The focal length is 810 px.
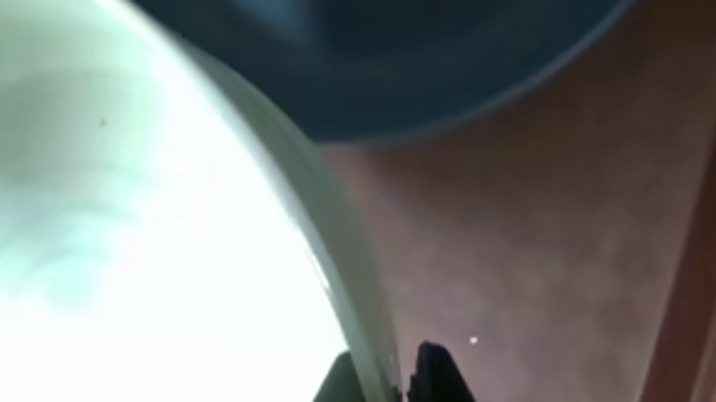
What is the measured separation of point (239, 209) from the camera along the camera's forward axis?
0.126 meters

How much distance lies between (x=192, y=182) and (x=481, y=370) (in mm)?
149

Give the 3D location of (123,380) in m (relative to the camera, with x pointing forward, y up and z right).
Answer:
(0.136, -0.029, -0.038)

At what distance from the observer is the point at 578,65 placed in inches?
9.37

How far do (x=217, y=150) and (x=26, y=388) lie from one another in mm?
54

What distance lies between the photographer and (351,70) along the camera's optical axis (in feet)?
0.789

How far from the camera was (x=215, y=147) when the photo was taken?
0.406 ft

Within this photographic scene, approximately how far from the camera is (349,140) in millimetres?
204

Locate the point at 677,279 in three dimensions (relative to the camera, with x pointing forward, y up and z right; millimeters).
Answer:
(234, -22, 92)

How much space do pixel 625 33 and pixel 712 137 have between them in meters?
0.039

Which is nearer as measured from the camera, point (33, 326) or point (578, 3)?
point (33, 326)

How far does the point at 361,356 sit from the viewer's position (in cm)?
8.1

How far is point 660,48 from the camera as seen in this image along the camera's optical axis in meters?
0.232

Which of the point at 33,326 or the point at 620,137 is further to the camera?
the point at 620,137

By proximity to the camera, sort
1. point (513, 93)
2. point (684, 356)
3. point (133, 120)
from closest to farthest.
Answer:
1. point (133, 120)
2. point (513, 93)
3. point (684, 356)

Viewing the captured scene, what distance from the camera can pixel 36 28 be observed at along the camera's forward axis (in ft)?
0.380

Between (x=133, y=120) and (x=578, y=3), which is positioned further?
(x=578, y=3)

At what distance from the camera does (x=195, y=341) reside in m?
0.132

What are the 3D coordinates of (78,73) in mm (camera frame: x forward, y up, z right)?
(125, 20, -43)

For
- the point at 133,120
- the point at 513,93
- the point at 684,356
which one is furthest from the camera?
the point at 684,356

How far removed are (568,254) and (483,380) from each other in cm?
4.6

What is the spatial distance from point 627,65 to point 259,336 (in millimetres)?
154
